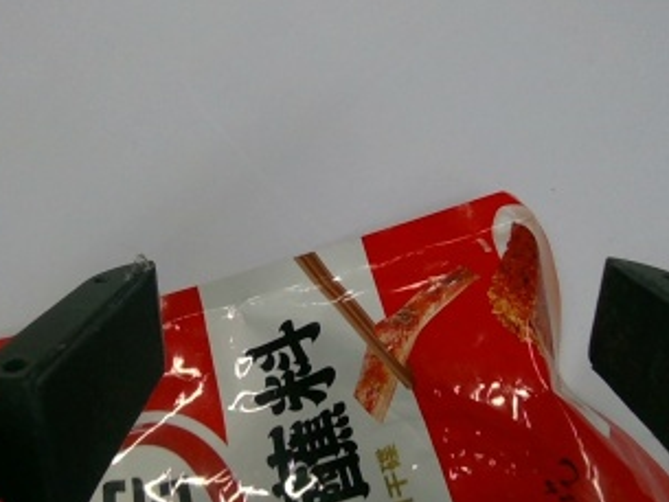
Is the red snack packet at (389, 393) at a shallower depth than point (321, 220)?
yes
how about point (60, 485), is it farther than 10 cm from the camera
no
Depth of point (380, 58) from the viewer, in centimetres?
21.8 cm
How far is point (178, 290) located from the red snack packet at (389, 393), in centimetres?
8.7 cm
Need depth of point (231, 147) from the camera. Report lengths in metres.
0.203 m
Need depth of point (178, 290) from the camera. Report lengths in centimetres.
17.4 cm
